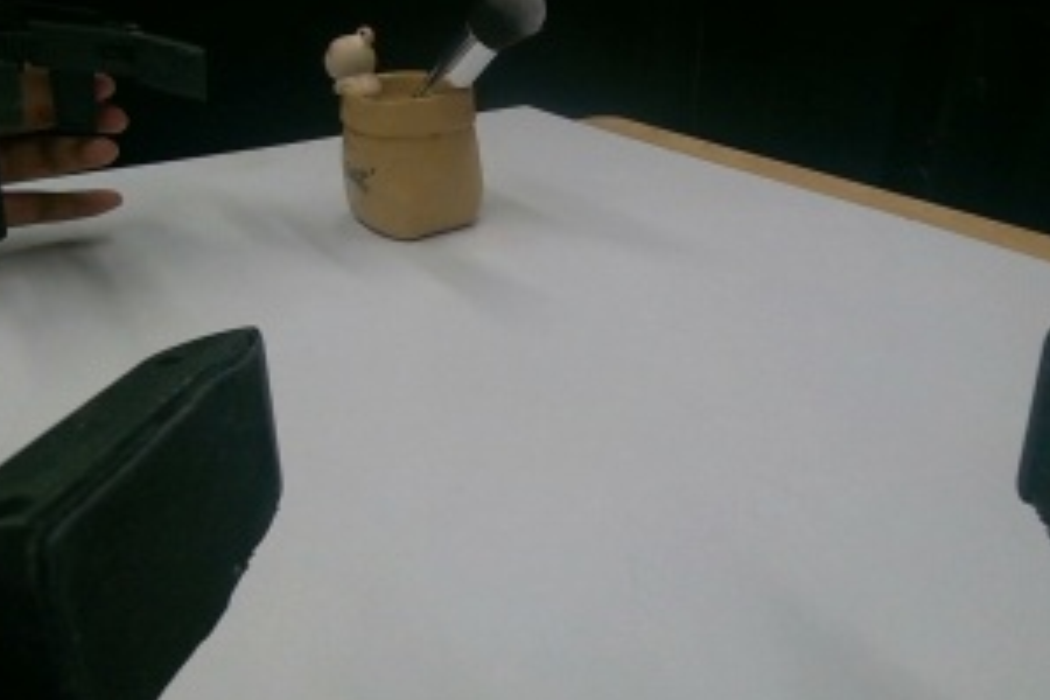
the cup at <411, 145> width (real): 7.3 cm
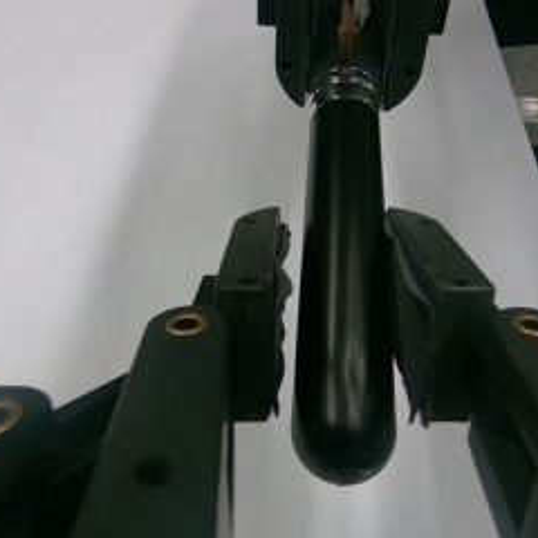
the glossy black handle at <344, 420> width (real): 1.7 cm
